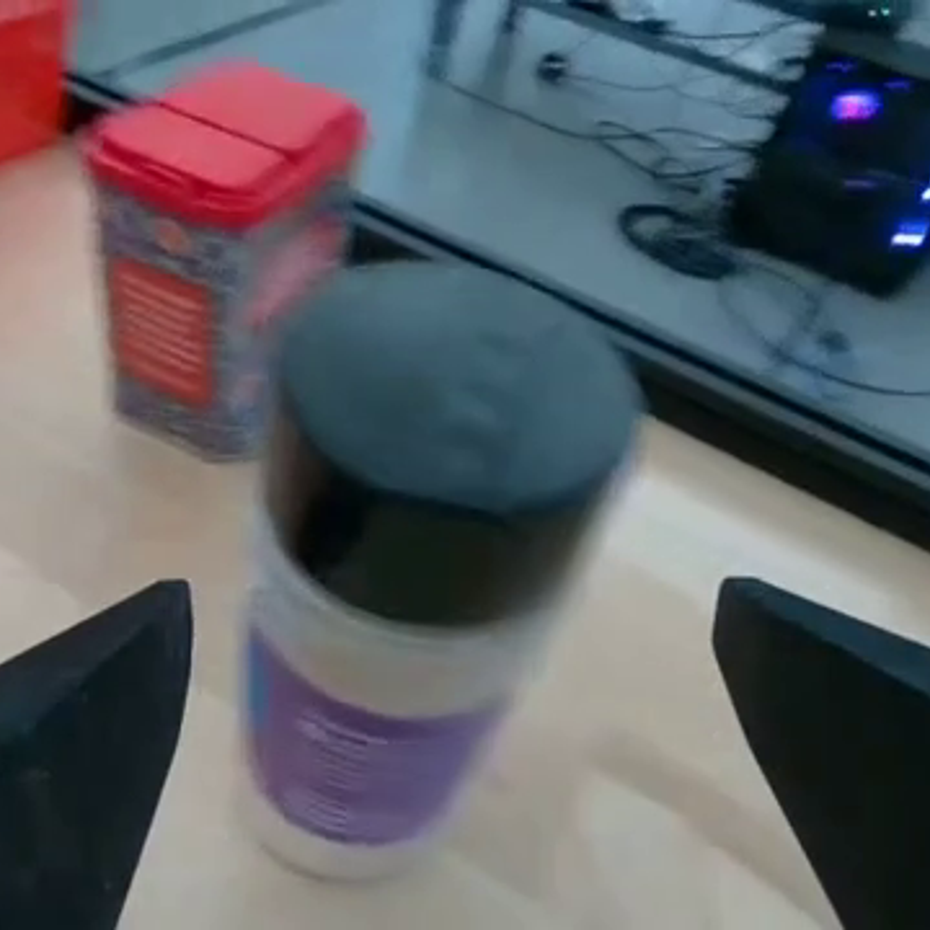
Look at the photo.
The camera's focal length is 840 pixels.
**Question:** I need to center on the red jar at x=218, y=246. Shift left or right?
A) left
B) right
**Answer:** A)

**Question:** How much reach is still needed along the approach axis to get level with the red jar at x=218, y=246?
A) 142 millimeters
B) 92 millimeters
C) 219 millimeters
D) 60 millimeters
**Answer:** B)

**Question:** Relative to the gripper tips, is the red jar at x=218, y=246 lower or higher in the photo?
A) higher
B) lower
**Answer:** A)

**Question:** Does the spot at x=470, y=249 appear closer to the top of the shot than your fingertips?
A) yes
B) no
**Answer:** A)

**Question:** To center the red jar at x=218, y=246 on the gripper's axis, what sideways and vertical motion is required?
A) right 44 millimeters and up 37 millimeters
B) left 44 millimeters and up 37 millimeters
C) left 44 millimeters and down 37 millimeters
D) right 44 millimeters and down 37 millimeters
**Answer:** B)

